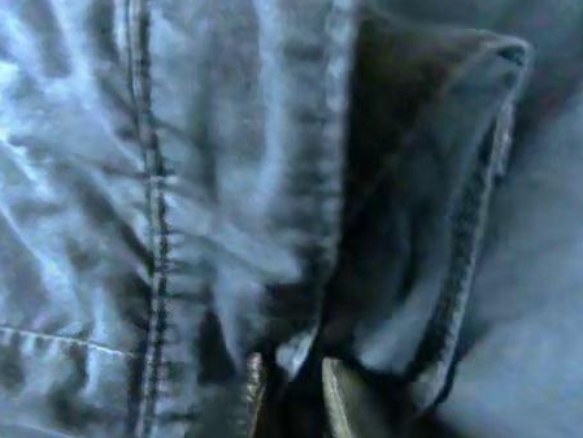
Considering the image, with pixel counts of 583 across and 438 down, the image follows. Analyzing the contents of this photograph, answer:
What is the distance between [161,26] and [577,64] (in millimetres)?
109

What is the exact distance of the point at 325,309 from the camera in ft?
0.373

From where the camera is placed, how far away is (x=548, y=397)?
0.303 feet

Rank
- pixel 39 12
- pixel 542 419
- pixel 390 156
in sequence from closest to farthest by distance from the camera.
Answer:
pixel 542 419 → pixel 390 156 → pixel 39 12

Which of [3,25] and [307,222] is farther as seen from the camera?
[3,25]

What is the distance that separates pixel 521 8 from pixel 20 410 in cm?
18.8

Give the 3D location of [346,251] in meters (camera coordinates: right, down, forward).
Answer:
(0.015, 0.009, 0.117)

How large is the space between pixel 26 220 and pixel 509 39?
6.06 inches

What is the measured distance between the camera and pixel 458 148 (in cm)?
10.7

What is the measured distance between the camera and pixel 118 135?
0.130m

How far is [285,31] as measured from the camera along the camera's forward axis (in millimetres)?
112

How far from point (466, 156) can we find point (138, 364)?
111mm

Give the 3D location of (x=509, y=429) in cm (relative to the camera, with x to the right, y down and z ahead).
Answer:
(5.0, 4.8, 9.4)

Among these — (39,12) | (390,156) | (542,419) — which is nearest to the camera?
(542,419)

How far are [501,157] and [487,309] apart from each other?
3.8 centimetres

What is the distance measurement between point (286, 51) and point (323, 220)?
0.152ft

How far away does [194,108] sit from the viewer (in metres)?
0.121

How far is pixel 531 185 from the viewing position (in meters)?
0.101

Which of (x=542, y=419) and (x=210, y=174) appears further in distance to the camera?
(x=210, y=174)

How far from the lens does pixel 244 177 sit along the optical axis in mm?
119

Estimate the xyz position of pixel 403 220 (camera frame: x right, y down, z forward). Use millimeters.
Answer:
(30, 0, 112)

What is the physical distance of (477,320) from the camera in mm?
102

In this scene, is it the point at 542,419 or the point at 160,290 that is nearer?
the point at 542,419
